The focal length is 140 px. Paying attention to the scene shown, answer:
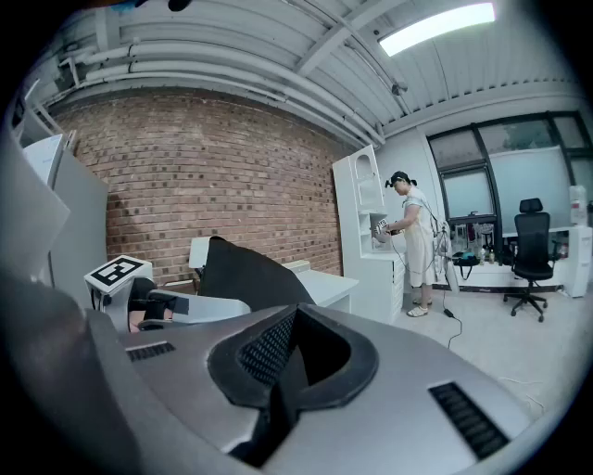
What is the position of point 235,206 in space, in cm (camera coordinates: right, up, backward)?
(-48.1, 23.6, -104.2)

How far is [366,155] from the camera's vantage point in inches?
49.36

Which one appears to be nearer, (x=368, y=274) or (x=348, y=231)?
(x=368, y=274)

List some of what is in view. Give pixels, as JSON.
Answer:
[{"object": "person", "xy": [411, 242]}, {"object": "backpack", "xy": [244, 274]}, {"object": "office chair", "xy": [532, 250]}]

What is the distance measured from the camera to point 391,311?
1.15 metres

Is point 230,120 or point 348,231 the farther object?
point 348,231

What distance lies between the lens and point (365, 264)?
1.39m

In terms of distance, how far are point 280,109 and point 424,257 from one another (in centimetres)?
232.6

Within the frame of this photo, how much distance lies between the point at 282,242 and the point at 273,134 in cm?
111.1

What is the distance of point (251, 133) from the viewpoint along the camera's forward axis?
3.685 feet

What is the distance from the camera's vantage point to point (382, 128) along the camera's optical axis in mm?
2000

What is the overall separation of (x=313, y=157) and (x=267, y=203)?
2.888 feet

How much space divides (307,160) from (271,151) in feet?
1.48

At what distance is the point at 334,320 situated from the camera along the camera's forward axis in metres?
0.08

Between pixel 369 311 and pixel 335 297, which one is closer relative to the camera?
pixel 335 297

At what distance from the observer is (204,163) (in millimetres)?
900

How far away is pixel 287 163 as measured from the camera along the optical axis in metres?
1.33

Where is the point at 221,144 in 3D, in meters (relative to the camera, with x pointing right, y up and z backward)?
(-0.630, 0.775, -0.972)
